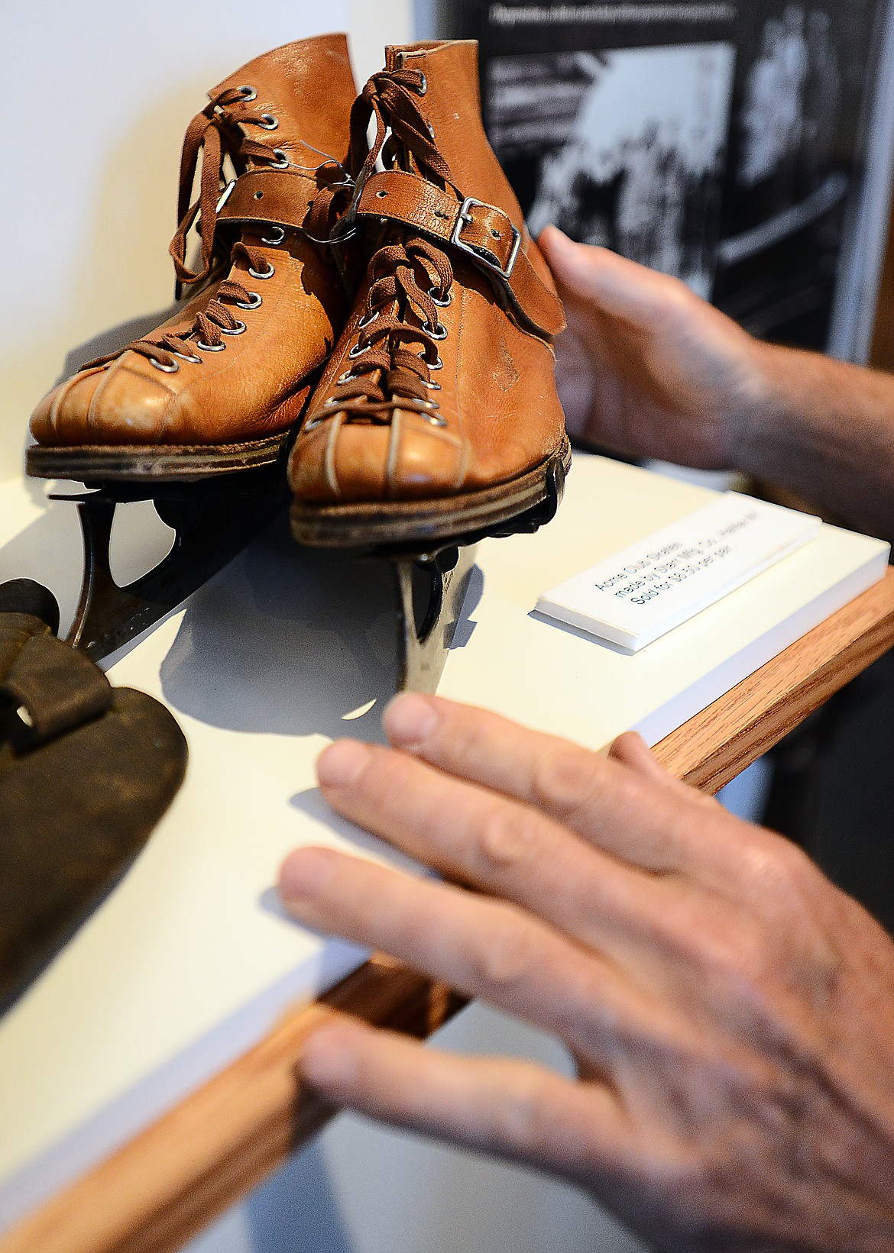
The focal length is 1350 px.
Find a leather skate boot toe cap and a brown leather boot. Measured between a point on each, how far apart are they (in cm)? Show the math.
Leather skate boot toe cap: pixel (377, 461), depth ≈ 43.1 cm
Brown leather boot: pixel (432, 331), depth ≈ 49.6 cm
Offset in the image plane ≈ 5.8 cm
Depth offset = 49.6 - 43.1 = 6.5 cm
Distance = √(offset in the image plane² + depth offset²) = √(5.8² + 6.5²) = 8.7 cm
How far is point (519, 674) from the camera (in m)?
0.516
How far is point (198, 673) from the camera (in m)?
0.524
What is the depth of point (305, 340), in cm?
54.4
